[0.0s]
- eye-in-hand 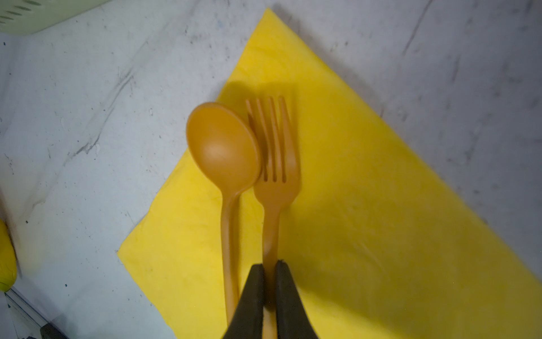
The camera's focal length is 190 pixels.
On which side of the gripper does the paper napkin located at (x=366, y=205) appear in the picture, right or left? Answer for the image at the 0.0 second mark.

right

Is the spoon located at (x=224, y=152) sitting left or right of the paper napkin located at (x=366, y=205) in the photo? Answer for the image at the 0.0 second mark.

left

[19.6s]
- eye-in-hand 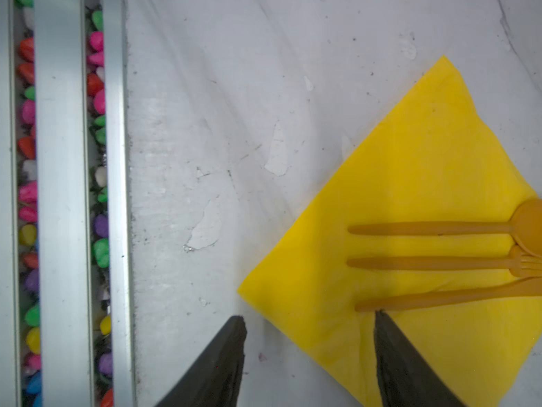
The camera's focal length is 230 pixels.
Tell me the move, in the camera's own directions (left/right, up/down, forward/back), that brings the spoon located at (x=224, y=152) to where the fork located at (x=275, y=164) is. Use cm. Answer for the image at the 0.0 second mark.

right by 2.4 centimeters, down by 0.5 centimeters, back by 0.2 centimeters

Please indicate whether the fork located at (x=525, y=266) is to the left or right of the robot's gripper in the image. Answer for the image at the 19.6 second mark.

right

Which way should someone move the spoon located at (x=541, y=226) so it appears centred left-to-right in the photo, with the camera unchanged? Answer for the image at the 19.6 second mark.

left

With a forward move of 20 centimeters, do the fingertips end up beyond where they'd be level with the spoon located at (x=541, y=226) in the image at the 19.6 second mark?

yep

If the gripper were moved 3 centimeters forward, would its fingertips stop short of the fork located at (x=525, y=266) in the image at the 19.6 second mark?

yep

